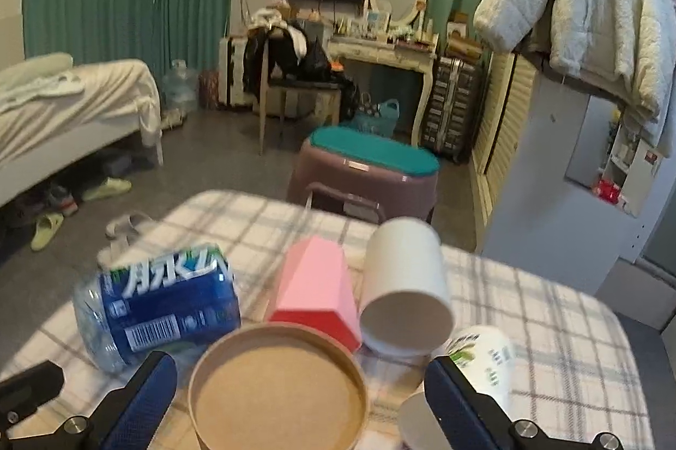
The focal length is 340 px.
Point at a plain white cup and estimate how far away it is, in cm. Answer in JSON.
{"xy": [406, 316], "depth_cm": 22.6}
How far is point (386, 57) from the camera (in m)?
1.86
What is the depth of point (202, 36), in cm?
269.9
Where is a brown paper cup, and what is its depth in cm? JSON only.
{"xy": [279, 400], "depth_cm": 13.3}
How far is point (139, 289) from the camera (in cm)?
19.6
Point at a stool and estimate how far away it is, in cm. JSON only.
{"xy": [343, 164], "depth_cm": 69.3}
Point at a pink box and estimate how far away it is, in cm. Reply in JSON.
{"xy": [312, 294], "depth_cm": 21.3}
